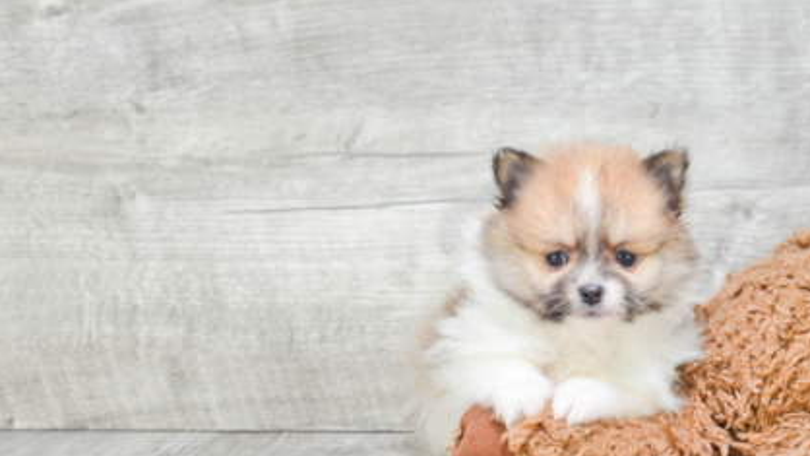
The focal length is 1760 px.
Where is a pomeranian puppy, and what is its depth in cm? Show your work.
Pixel: (568, 295)
Endpoints: (444, 447), (681, 152)
Size in pixels = √((681 - 444)² + (447 - 152)²) = 378 px
Real size ≈ 19.8 cm
Depth = focal length × real size / size in pixels = 1760 × 19.8 / 378 = 92.2 cm
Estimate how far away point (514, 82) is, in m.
1.076
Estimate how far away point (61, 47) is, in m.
1.069
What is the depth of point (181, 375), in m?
1.090
